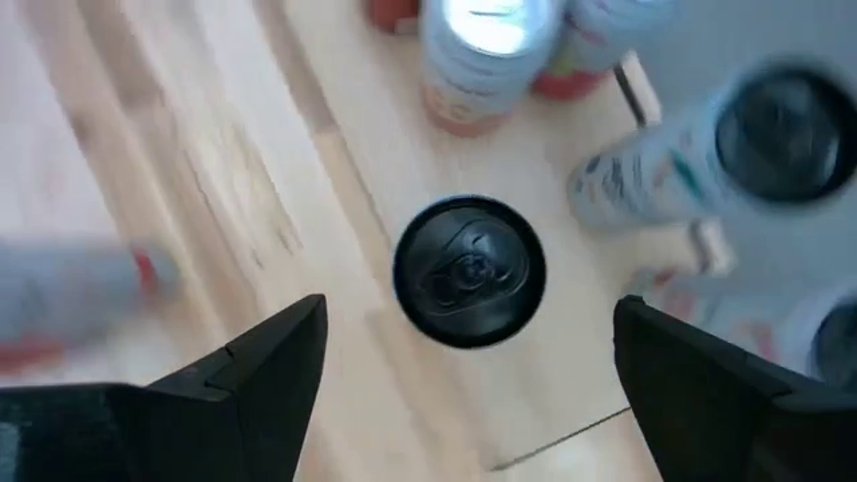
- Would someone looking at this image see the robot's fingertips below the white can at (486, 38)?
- Yes.
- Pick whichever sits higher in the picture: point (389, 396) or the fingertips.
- In the picture, the fingertips appear higher than point (389, 396).
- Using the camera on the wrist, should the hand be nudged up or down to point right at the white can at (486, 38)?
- Should be up.
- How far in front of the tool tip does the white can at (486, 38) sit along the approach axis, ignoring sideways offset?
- 113 mm in the pointing direction.
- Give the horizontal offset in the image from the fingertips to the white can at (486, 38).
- Just about 13 mm to the right.
